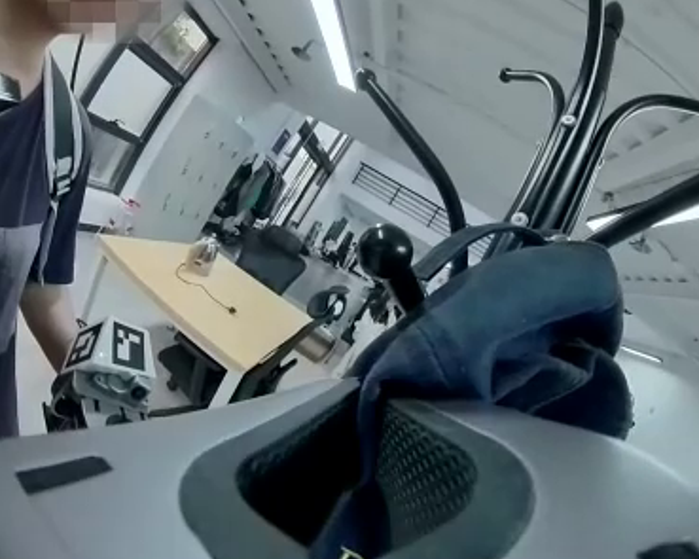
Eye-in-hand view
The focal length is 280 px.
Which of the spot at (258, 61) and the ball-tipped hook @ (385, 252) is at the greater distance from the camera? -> the spot at (258, 61)
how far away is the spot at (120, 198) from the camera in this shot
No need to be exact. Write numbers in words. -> two hundred sixty centimetres
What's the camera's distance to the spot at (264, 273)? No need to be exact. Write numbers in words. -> two hundred twenty-seven centimetres
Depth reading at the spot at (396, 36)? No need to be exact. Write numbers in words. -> one hundred sixty-eight centimetres
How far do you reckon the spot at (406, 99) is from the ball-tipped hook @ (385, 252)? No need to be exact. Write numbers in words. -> two hundred ninety-eight centimetres
